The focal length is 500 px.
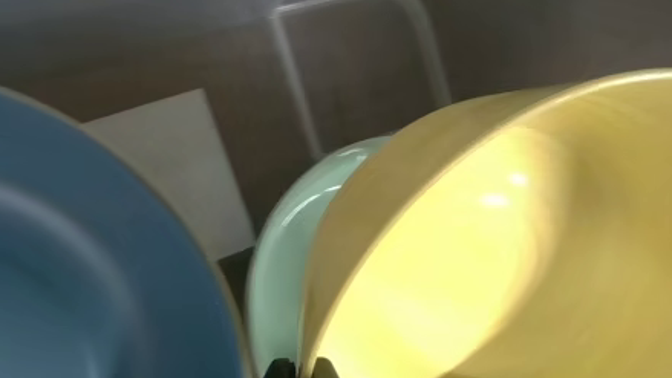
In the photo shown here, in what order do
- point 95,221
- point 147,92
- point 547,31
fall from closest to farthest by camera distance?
point 95,221 < point 147,92 < point 547,31

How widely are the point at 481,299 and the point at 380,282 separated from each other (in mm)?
36

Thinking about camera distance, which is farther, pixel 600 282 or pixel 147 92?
pixel 147 92

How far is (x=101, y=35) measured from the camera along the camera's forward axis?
0.199 m

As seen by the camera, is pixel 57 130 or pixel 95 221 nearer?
pixel 57 130

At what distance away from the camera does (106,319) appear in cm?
17.2

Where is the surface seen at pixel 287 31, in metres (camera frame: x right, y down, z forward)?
(-0.023, -0.071, 0.227)

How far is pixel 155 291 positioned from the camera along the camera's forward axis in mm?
164

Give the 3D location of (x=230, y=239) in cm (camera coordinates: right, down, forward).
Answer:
(-4.6, 2.2, 21.4)

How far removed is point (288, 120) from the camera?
0.227 metres

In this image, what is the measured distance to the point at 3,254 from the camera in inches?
6.37

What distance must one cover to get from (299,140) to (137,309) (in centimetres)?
10.2

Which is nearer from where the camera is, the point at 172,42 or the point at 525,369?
the point at 525,369

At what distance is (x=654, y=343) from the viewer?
14.1cm

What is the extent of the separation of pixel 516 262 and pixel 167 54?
159 mm

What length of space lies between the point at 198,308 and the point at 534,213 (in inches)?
4.24

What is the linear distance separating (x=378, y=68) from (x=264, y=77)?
0.058 metres

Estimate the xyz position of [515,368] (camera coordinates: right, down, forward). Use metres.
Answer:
(0.055, 0.055, 0.153)

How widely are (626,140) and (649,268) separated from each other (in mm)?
41

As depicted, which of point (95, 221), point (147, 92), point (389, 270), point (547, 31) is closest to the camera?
point (389, 270)

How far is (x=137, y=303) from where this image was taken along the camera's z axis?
16.9 cm

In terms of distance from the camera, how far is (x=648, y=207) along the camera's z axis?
0.455ft

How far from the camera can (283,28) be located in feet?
0.745
